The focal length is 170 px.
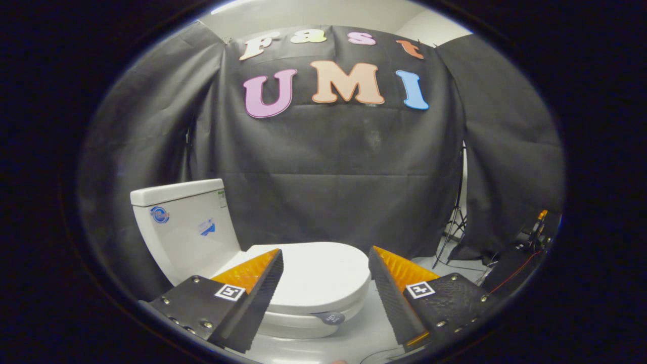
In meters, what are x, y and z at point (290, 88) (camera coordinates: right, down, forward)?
(-0.171, -0.537, 0.626)

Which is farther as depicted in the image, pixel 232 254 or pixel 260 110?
pixel 260 110

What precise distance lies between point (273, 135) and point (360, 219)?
568mm

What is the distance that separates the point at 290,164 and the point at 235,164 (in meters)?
0.27

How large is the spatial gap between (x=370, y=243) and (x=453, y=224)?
52.6 centimetres

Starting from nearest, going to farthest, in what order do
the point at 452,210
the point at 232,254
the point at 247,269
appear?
the point at 247,269
the point at 232,254
the point at 452,210

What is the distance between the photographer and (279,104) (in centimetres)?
64.2

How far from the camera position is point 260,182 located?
26.99 inches

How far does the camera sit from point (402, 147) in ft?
2.16

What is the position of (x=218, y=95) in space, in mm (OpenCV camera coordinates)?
(-574, -561, 594)

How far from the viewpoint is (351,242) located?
0.72 metres

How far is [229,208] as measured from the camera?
2.284 ft

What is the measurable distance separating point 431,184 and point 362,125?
17.61 inches

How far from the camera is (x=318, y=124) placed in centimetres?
65.3

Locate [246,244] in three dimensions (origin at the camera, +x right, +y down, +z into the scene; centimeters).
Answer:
(-40.7, 32.3, 72.4)

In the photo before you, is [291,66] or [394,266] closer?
[394,266]

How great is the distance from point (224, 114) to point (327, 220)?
2.537ft

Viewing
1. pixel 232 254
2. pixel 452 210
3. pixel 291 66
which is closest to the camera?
pixel 232 254

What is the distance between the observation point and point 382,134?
0.66 meters

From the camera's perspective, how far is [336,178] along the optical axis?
0.68m

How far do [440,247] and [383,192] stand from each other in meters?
0.61

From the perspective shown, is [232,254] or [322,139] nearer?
[232,254]

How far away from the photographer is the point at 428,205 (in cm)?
69.2
